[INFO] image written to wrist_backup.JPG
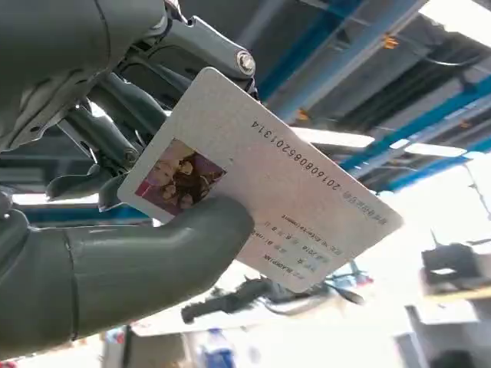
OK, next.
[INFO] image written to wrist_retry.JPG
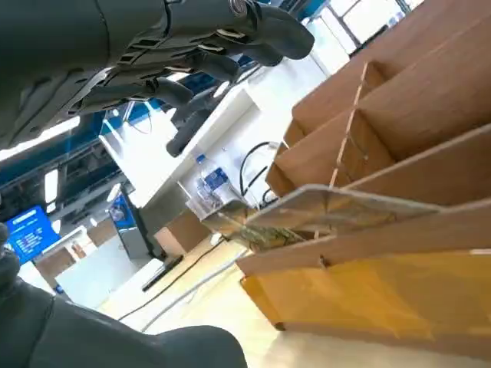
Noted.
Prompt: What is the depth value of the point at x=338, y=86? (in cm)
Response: 27.7

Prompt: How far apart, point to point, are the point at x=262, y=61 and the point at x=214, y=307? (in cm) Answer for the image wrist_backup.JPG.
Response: 231.2

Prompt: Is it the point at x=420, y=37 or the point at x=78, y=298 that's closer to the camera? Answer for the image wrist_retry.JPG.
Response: point at x=420, y=37

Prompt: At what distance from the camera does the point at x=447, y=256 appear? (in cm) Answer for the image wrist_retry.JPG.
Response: 12.4

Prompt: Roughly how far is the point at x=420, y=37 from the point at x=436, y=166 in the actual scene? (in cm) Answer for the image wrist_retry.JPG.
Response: 12.7

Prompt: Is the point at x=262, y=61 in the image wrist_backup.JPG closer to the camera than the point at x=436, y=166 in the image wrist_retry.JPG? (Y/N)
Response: N

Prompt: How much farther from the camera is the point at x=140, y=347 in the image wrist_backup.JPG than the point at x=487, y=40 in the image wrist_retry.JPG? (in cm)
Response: 94.9

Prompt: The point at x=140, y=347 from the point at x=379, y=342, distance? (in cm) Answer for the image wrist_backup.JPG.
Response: 89.6

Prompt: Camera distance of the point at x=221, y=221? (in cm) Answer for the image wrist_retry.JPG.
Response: 21.3

